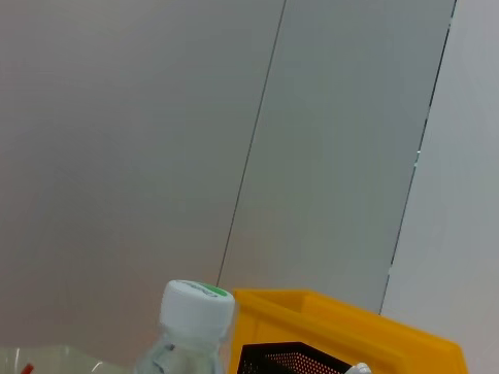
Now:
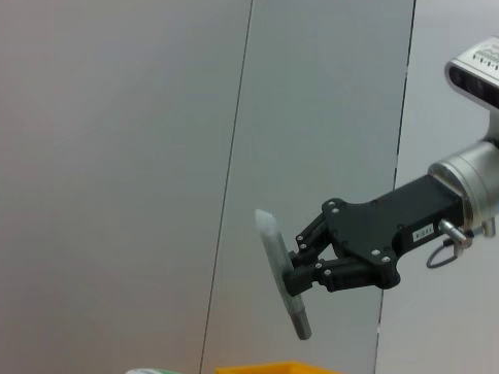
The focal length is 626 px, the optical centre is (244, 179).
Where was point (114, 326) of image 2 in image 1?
[138, 236]
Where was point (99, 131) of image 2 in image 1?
[139, 37]
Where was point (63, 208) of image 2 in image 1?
[97, 113]
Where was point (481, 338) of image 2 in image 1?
[493, 287]
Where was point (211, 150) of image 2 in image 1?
[249, 70]
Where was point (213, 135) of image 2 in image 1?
[253, 54]
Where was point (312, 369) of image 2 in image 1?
[326, 299]
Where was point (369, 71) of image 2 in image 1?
[417, 4]
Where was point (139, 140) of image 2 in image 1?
[178, 51]
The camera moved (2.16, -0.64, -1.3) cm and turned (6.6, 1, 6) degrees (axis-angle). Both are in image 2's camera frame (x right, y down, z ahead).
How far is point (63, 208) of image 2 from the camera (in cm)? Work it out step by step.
Same point in image 1: (97, 113)
Lens distortion: small
Without the rotation = (97, 113) rotated by (-6.6, -1, -6) degrees = (84, 201)
Disparity in x = 84 - 63 = 21 px
Pixels from centre = 84 - 244 = -160 px
Depth = (focal length · move right - pixels from centre · move ahead) / disparity = (626 · 2.16 - (-160) · (-1.3)) / 21 = (1352.16 - 208) / 21 = 1144.16 / 21 = 54.5 cm
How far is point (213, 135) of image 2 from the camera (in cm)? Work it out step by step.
Same point in image 1: (253, 54)
Lens distortion: small
Without the rotation = (253, 54) rotated by (-6.6, -1, -6) degrees = (233, 128)
Disparity in x = 233 - 213 = 20 px
Pixels from centre = 233 - 244 = -11 px
Depth = (focal length · move right - pixels from centre · move ahead) / disparity = (626 · 2.16 - (-11) · (-1.3)) / 20 = (1352.16 - 14.3) / 20 = 1337.86 / 20 = 66.9 cm
